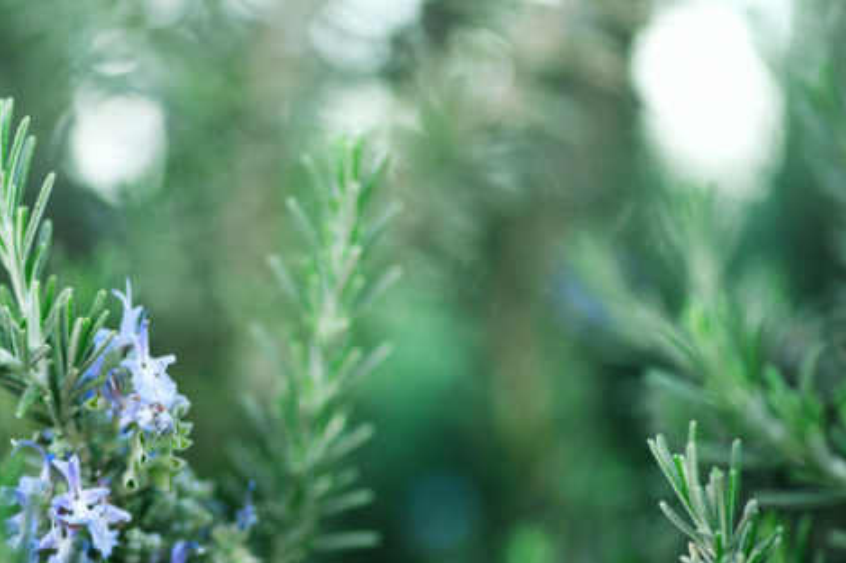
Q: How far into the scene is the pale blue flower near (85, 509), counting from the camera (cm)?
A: 17.7 centimeters.
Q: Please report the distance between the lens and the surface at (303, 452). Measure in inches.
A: 8.5 inches.
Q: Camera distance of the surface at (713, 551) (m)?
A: 0.175 meters.
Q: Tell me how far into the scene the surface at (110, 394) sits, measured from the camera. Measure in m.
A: 0.187 meters.
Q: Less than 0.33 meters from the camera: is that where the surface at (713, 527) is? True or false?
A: True.
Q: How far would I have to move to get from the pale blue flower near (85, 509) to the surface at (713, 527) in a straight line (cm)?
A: 8.2 centimeters.
